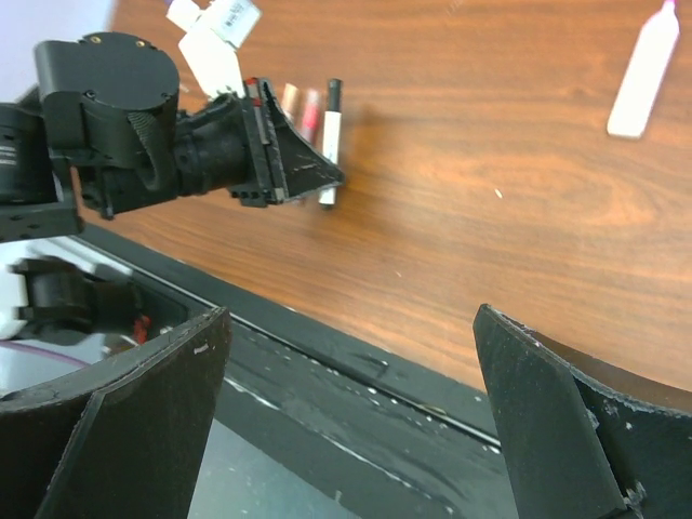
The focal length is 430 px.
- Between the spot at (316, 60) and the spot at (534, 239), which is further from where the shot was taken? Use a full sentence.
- As for the spot at (534, 239) and the spot at (316, 60), the farther away is the spot at (316, 60).
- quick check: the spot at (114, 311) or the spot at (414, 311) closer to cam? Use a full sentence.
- Between the spot at (114, 311) and the spot at (414, 311), the one more in the foreground is the spot at (414, 311).
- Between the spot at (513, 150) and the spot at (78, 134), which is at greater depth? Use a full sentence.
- Of the spot at (513, 150) and the spot at (78, 134), the more remote from the camera is the spot at (513, 150).
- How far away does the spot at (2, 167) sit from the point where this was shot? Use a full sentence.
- The distance from the camera to the spot at (2, 167) comes out to 24.3 cm.
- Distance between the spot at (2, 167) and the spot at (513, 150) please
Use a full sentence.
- Measured point to point, the spot at (2, 167) and the spot at (513, 150) are 35.7 cm apart.
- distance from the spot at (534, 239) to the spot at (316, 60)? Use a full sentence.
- The straight-line distance between the spot at (534, 239) and the spot at (316, 60) is 30.1 cm.
